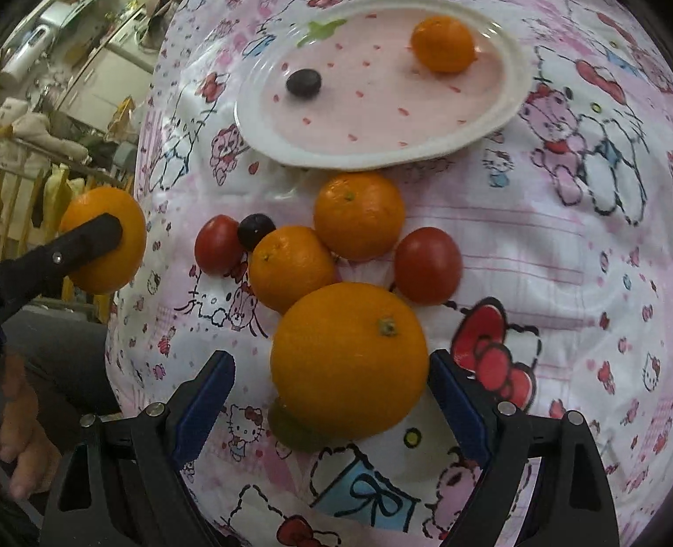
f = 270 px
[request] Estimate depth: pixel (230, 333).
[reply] 14.8 cm or so.
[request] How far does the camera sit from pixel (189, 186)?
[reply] Roughly 19.0 cm.
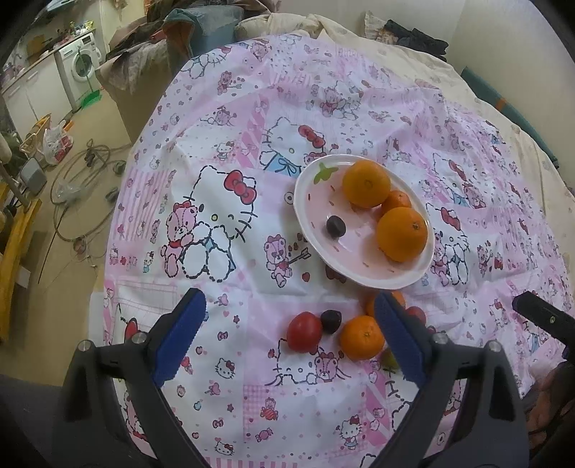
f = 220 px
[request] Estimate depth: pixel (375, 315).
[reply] 10.8 cm or so.
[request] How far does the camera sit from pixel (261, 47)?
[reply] Roughly 37.4 cm.
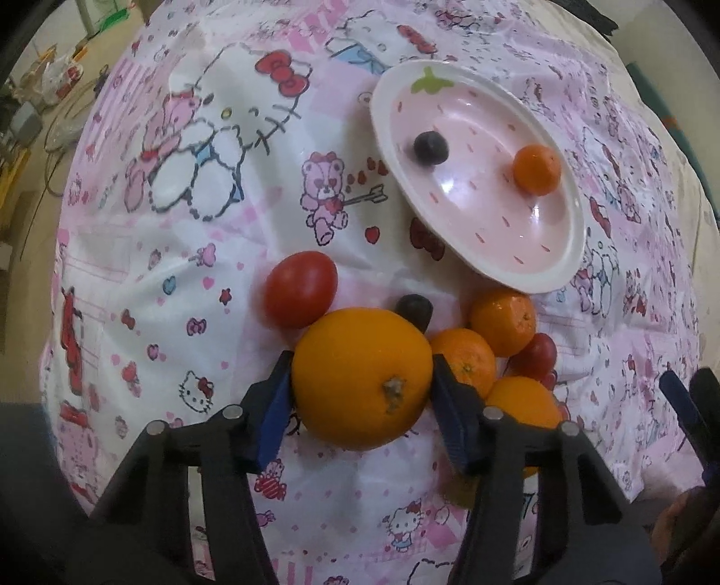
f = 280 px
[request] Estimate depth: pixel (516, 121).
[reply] 19.5 cm or so.
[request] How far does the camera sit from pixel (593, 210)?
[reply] Roughly 21.0 cm.
